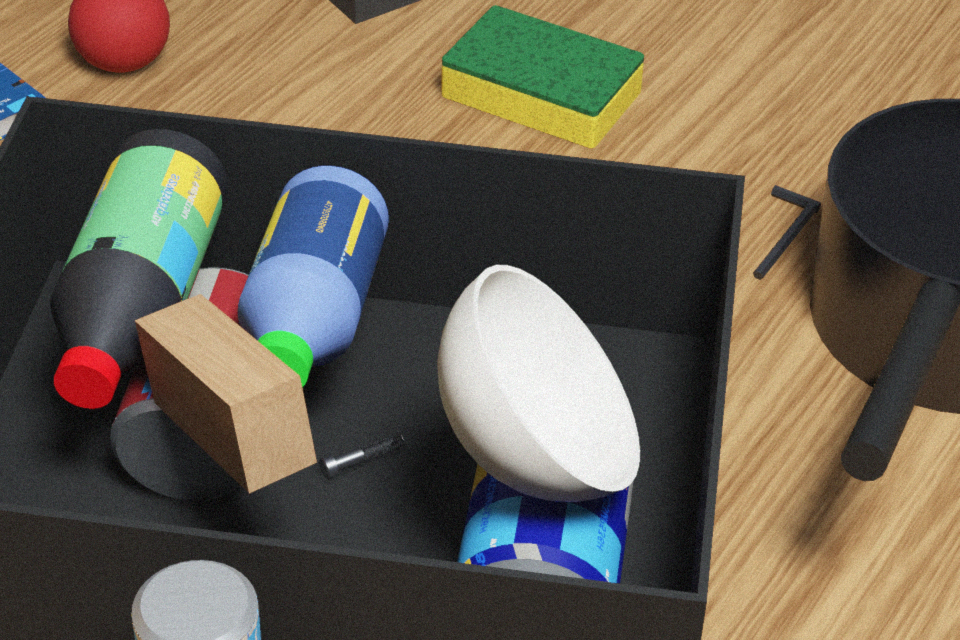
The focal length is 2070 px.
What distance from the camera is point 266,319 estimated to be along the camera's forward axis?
1042mm

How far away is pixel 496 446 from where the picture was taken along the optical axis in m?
0.930

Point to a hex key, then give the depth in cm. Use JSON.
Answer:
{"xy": [791, 231], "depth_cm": 126.1}

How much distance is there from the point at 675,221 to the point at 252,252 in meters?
0.248

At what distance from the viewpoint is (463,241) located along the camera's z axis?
117.3 centimetres

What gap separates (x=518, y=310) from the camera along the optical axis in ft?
3.330

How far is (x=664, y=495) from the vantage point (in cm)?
110.3

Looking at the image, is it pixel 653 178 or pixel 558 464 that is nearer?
pixel 558 464

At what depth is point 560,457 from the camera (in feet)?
3.309

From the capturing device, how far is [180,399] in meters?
1.001

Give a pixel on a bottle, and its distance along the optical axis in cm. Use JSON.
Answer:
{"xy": [133, 257], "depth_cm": 104.6}

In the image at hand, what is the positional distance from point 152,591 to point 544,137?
0.543m

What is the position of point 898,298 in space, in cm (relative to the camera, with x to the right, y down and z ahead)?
(22.6, -1.2, 112.0)

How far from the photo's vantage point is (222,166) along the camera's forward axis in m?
1.130

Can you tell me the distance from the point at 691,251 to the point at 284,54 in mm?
375

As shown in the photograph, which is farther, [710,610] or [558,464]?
[710,610]

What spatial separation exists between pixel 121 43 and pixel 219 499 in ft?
1.240

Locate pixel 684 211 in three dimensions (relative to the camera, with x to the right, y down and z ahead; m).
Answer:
(0.112, -0.059, 1.135)

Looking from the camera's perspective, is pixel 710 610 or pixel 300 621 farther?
pixel 710 610
